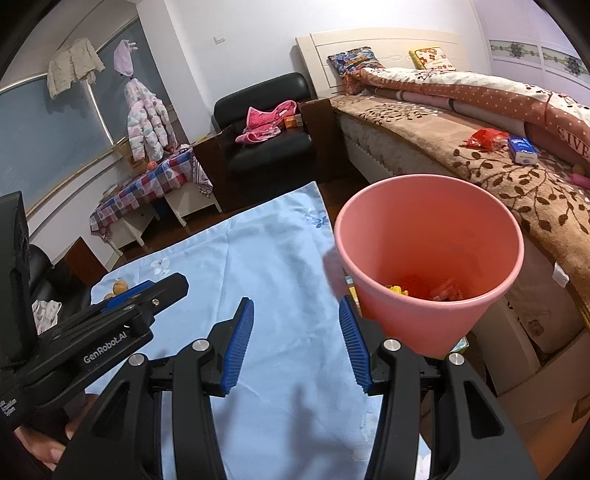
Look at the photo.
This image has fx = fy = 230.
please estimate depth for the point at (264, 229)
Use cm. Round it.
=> 35
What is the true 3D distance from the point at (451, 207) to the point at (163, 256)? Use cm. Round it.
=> 50
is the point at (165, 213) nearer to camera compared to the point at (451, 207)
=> No
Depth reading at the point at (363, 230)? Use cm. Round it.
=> 29
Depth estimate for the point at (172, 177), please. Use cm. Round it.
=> 137
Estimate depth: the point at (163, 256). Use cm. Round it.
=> 39
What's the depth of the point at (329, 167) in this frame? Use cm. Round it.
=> 139
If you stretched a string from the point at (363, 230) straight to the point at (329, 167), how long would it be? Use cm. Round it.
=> 121
